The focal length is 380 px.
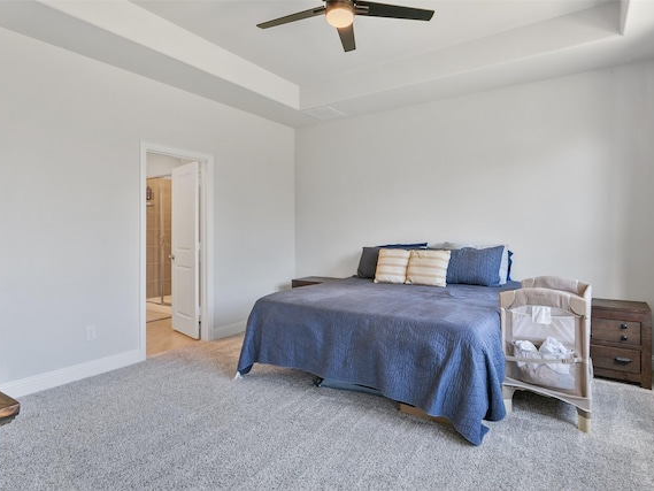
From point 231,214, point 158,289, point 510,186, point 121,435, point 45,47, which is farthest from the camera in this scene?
point 158,289

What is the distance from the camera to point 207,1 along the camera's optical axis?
9.10ft

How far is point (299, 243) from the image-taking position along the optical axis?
527 centimetres

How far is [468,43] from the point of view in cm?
330

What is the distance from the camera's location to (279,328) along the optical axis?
2.83 m

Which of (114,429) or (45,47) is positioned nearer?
(114,429)

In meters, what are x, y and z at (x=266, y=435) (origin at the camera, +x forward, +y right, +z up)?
(2.17, -0.34, -1.07)

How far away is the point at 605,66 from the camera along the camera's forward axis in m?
3.17

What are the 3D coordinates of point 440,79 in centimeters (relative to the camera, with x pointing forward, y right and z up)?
(352, 106, 154)

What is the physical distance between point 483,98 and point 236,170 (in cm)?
278

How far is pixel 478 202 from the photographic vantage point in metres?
3.86

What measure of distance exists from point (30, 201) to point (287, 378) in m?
2.32

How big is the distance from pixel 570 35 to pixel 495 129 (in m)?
1.02

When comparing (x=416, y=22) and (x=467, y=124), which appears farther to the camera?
(x=467, y=124)

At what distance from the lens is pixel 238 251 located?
4.52 metres

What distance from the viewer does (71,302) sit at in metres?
3.11

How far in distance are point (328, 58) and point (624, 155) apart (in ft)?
9.02

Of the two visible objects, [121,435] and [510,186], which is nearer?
[121,435]

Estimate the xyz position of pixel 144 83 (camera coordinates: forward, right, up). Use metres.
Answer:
(3.54, -1.66, 1.48)

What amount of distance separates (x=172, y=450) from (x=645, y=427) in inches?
104

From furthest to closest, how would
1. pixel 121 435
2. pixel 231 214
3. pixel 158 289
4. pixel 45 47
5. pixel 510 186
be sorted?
1. pixel 158 289
2. pixel 231 214
3. pixel 510 186
4. pixel 45 47
5. pixel 121 435

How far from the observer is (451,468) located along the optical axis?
1810 millimetres

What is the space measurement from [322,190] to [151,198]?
9.77ft
